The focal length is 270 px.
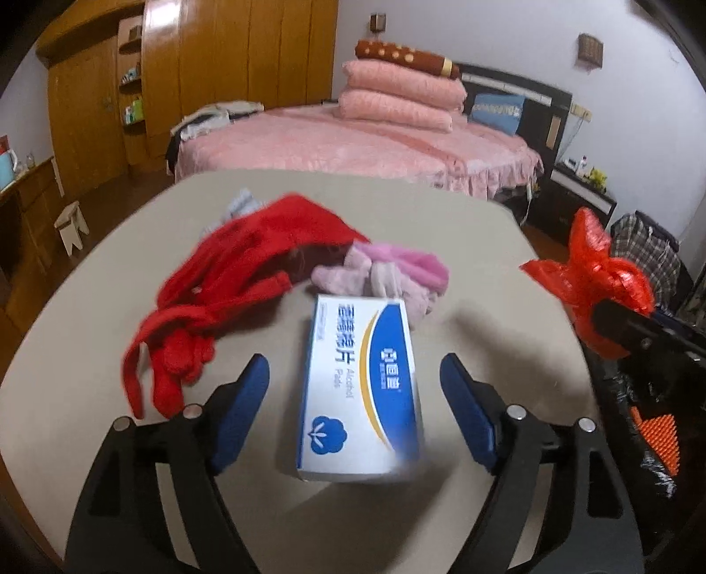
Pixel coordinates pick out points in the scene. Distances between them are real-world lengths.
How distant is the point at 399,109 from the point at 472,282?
1.245m

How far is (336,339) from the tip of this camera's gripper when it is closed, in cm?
1.6

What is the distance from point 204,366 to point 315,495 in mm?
105

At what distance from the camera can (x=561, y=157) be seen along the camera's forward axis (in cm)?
137.3

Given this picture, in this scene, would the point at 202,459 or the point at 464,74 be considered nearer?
the point at 202,459

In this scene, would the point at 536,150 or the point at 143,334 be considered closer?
the point at 143,334

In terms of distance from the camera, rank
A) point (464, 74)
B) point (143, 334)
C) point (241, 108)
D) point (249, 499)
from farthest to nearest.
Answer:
1. point (464, 74)
2. point (241, 108)
3. point (143, 334)
4. point (249, 499)

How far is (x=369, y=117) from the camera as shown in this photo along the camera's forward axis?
3.784 feet

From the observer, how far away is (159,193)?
1.686m

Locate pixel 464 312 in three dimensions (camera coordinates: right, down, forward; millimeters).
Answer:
(88, 18, 207)

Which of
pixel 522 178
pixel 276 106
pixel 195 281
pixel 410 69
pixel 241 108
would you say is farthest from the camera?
pixel 276 106

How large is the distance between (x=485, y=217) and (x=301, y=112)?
159.5cm

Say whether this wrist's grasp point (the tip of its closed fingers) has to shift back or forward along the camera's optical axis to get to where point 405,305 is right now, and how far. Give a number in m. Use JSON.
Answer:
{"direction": "forward", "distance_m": 0.043}

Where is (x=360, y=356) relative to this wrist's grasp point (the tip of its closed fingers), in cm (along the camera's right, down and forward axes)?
(0.3, -0.2, 0.3)

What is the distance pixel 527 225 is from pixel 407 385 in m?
1.846

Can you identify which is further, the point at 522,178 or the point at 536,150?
the point at 536,150

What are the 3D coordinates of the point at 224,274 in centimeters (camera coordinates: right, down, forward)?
(-7.9, -0.9, 15.0)

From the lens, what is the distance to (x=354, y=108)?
1.137 m

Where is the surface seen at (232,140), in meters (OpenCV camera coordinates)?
(-0.446, -0.542, 0.801)

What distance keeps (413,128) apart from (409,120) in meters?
0.053

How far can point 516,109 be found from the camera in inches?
51.98

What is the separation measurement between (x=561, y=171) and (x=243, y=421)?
191.4cm

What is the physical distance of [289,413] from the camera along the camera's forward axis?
5.44 inches

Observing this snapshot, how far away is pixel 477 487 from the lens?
10.7 centimetres

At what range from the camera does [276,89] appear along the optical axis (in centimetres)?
247.6

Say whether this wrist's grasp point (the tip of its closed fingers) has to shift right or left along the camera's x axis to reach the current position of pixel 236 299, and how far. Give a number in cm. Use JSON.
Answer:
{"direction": "left", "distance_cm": 6.7}

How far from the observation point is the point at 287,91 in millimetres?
2570
